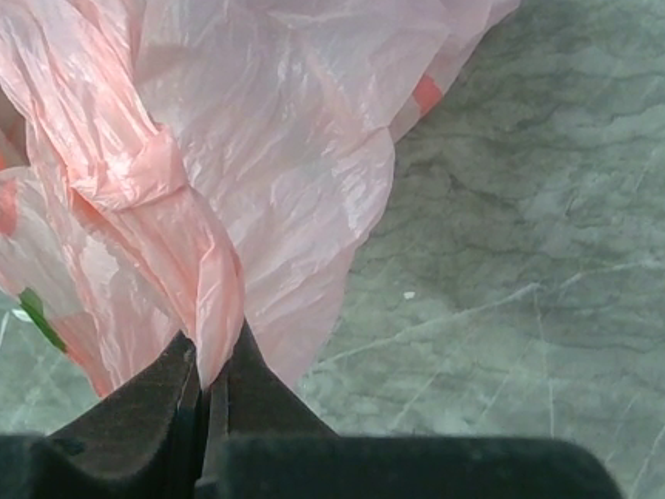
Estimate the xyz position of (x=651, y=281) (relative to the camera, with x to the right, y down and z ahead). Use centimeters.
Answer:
(10.6, 1.1, 24.0)

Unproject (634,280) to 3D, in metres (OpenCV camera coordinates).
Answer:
(0.101, 0.010, 0.241)

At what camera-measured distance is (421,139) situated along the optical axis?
27.7 cm

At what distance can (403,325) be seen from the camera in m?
0.27

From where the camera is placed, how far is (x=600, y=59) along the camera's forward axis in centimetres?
25.8

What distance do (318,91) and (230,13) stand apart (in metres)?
0.03

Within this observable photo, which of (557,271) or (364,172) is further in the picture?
(557,271)

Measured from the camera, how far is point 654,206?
243mm

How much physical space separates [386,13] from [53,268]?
4.78 inches

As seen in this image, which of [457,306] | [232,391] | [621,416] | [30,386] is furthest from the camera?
[30,386]

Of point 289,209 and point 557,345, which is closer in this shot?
point 289,209

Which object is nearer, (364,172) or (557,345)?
(364,172)

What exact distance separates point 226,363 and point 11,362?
10.99 inches

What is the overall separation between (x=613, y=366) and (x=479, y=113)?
0.10m

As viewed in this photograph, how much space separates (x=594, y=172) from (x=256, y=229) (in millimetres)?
137

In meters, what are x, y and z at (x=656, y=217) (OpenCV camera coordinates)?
(0.109, -0.011, 0.243)

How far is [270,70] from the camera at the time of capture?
0.623ft

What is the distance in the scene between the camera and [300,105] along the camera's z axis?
0.627 ft

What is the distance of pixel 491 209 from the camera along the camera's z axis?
0.26 metres

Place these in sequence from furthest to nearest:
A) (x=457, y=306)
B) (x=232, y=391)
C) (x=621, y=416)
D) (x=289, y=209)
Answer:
(x=457, y=306) > (x=621, y=416) > (x=289, y=209) > (x=232, y=391)

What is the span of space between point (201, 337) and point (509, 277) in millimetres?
164

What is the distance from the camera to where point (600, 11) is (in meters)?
0.26

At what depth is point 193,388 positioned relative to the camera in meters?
0.10
